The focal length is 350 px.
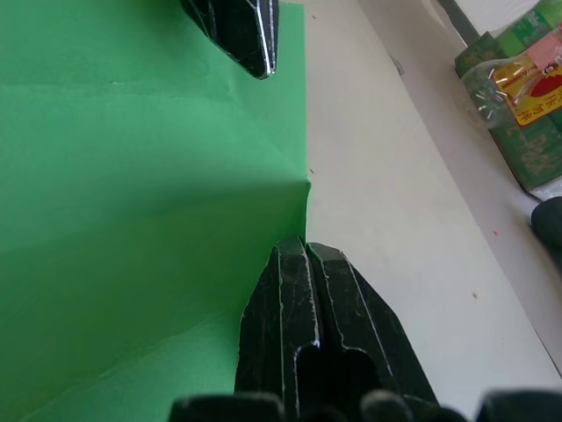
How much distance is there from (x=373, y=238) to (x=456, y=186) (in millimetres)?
122

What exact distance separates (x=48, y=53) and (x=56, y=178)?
3.7 centimetres

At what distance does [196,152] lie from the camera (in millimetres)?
111

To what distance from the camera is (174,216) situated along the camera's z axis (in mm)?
96

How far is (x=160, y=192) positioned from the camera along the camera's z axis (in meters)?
0.097

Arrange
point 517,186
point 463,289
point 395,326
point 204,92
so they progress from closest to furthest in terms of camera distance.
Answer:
point 395,326
point 204,92
point 463,289
point 517,186

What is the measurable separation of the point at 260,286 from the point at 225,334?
0.083 feet

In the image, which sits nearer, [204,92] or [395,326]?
[395,326]

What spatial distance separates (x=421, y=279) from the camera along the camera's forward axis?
156 mm

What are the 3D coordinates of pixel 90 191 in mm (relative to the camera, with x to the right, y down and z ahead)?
(-49, -4, 87)

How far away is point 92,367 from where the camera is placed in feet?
0.241

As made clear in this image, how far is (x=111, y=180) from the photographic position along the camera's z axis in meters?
0.091

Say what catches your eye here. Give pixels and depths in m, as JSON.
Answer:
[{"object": "bottle pack", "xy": [527, 105], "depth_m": 0.310}]

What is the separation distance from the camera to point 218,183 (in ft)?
0.359

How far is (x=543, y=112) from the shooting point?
30.0cm

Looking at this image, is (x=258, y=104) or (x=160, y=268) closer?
(x=160, y=268)

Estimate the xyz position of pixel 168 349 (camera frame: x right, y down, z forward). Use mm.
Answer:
(-27, 34, 81)
